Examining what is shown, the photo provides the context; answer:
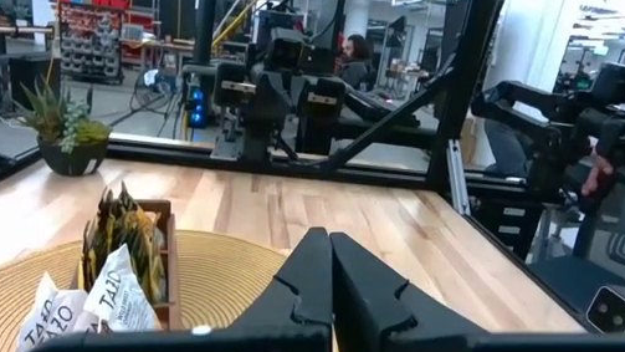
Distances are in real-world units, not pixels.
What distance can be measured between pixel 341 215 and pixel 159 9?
135.20 inches

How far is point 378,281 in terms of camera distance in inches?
2.98

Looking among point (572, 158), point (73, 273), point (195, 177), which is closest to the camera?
point (73, 273)

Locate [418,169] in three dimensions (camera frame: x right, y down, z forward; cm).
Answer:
(17.0, -1.0, 66.0)

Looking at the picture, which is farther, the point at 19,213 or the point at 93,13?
the point at 93,13

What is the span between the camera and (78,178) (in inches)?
18.40

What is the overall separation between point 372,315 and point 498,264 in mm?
417

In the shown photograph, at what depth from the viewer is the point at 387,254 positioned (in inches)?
16.47

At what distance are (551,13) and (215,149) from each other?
10.965ft

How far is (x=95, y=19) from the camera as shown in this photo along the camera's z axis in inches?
131.24

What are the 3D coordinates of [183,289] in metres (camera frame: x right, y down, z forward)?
(-0.106, 0.092, 0.323)

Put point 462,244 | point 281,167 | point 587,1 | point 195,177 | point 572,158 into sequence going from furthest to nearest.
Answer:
point 587,1
point 572,158
point 281,167
point 195,177
point 462,244

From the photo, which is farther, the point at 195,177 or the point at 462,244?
the point at 195,177

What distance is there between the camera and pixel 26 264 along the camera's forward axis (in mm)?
318

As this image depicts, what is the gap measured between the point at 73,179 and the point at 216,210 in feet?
0.589

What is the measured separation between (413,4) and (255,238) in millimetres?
3094

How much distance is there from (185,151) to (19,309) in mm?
339

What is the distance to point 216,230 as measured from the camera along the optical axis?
407mm

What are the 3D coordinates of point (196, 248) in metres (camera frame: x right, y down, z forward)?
(-0.109, 0.068, 0.375)

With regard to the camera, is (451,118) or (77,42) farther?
(77,42)

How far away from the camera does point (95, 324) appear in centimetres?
19.4

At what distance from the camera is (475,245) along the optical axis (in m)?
0.463

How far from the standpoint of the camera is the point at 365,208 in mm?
510
